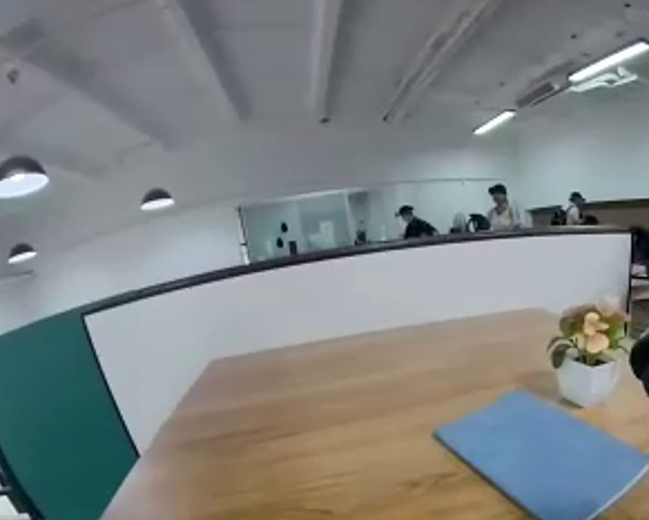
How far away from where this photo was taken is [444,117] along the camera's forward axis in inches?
246.71

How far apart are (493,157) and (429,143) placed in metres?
1.351

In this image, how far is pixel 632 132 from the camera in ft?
12.422

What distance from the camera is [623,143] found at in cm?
395.0

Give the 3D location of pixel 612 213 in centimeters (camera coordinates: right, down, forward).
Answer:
(433.4, -103.6, 425.7)

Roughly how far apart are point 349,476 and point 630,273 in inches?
51.10

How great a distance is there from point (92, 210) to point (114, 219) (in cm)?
49.2

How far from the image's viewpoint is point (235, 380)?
71.8 cm

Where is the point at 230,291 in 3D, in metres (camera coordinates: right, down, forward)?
(-0.250, 0.077, 0.911)

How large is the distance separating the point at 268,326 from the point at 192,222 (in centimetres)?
568.3

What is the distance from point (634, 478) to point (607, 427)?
0.379 feet

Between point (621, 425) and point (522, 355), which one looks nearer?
point (621, 425)

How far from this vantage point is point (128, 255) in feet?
19.690

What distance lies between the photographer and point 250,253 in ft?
20.475

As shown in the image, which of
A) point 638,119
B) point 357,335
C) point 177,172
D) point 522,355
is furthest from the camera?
point 177,172

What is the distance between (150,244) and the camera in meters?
6.045

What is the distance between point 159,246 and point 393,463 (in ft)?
21.299

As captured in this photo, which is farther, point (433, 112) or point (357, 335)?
point (433, 112)

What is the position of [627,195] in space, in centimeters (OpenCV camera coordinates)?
(433.0, -129.1, 395.0)

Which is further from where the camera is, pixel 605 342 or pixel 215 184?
pixel 215 184

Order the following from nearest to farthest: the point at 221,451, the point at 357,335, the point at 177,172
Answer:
the point at 221,451
the point at 357,335
the point at 177,172

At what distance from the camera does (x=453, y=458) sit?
0.314m

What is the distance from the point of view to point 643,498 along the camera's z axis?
0.171 meters
